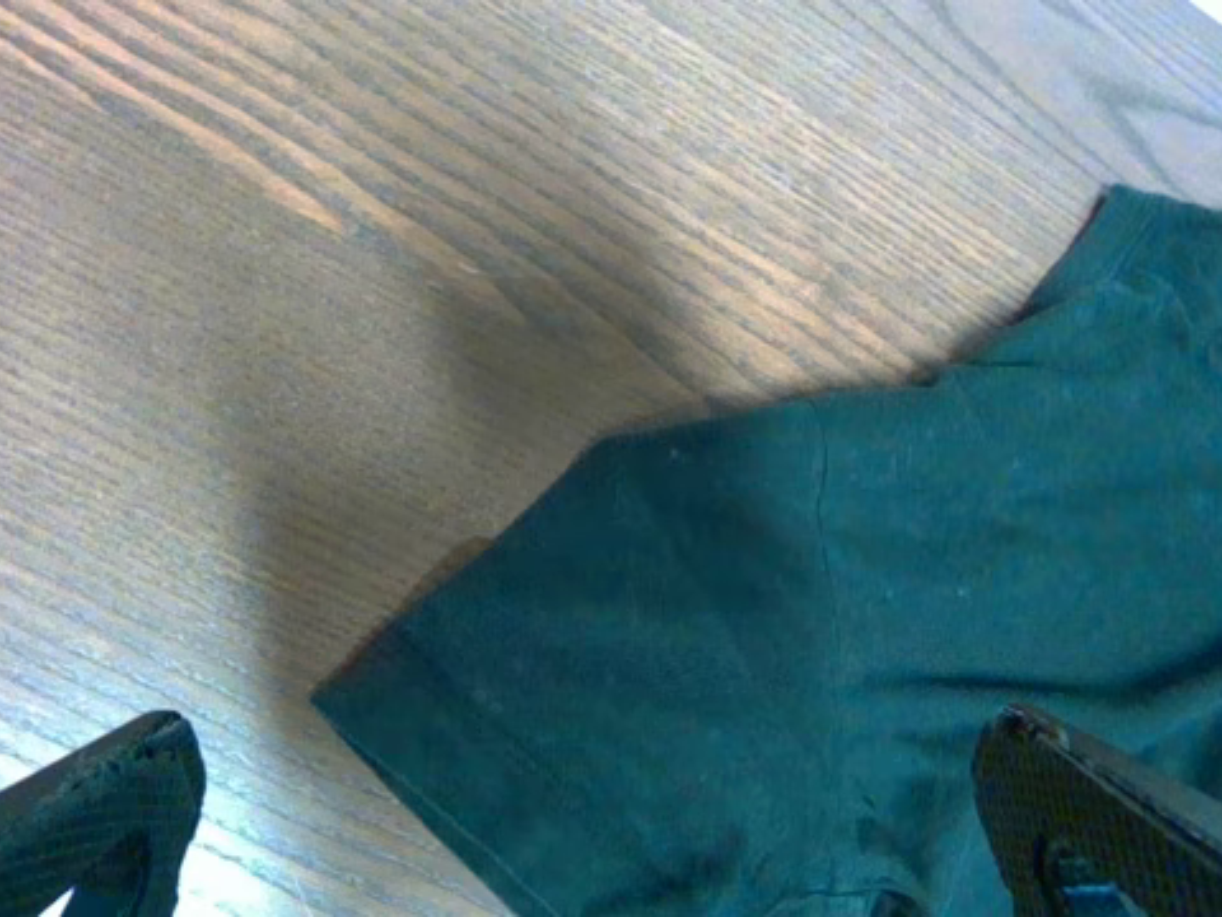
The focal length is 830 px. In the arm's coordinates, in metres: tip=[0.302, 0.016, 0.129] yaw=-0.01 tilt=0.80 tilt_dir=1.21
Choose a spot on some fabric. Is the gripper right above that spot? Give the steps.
Fabric: at (668, 711)
Where the gripper would land: (410, 723)
Gap right in the image ≈ 0.075 m
Gap up in the image ≈ 0.003 m
Image right, in the arm's axes = (cos(yaw), sin(yaw)) = (cos(-0.01), sin(-0.01)) = (1.000, -0.010)
Image up, in the arm's axes = (-sin(yaw), cos(yaw)) = (0.010, 1.000)
Move = gap right * image right + gap up * image up = 0.075 * (1.000, -0.010) + 0.003 * (0.010, 1.000) = (0.075, 0.002) m
New position = tip + move = (0.302, 0.016) + (0.075, 0.002) = (0.377, 0.018) m
Distance to move = sqrt(0.075^2 + 0.002^2) = 0.075 m
Lined up (within 0.02 m)? 0.075 >= 0.02, so no
